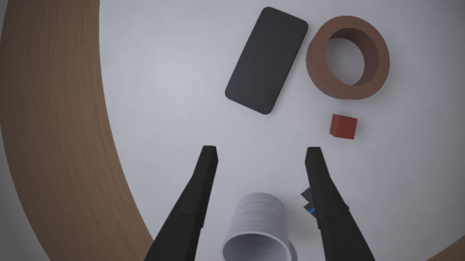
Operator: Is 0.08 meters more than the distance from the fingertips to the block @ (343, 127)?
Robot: No.
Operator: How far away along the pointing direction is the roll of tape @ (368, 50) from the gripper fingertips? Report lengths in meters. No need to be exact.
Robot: 0.18 meters.
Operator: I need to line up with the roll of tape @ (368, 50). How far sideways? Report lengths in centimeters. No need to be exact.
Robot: 15 centimeters right.
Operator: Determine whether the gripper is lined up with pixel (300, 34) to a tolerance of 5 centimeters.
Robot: No.
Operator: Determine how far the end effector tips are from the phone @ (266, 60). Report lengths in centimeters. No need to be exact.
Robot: 19 centimeters.
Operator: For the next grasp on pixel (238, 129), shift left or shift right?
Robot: Left.
